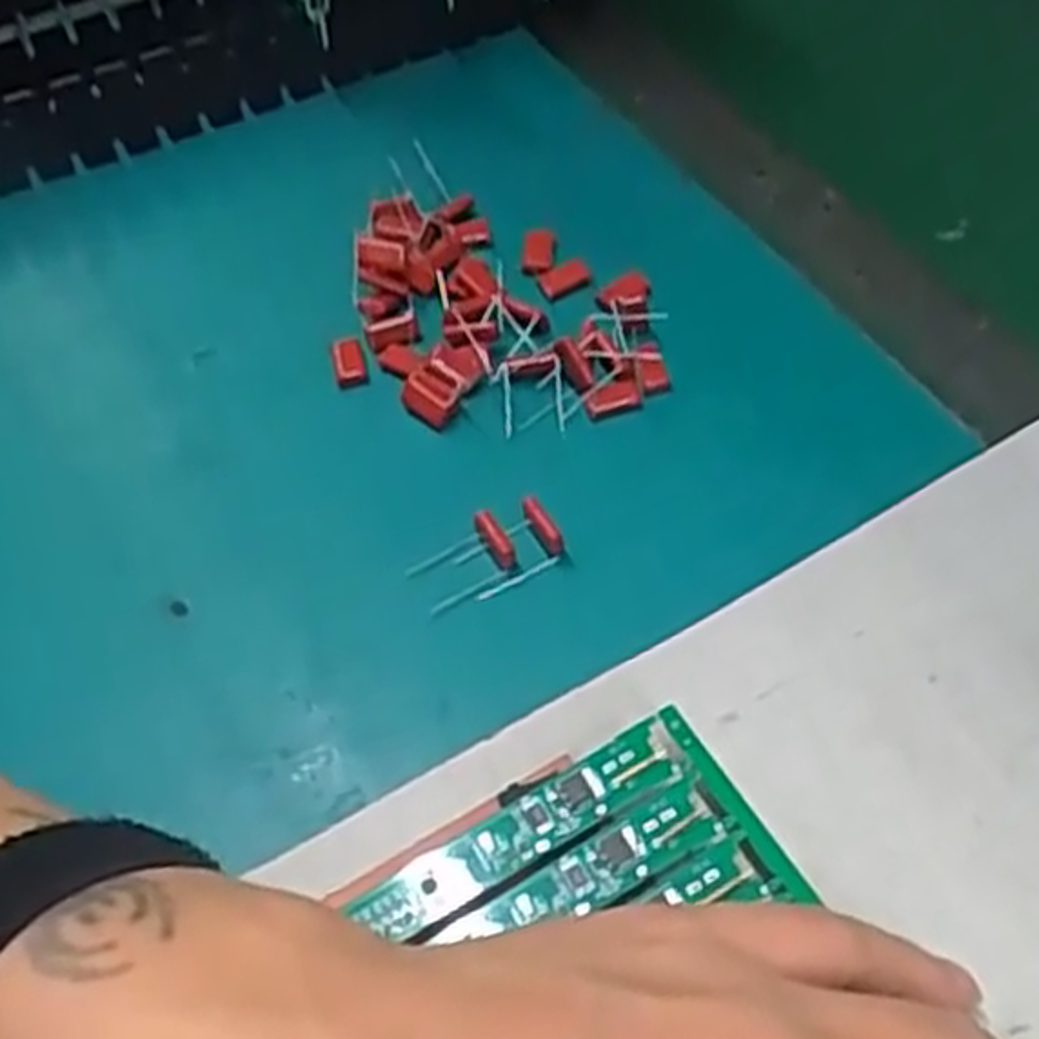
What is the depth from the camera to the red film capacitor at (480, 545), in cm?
34.9
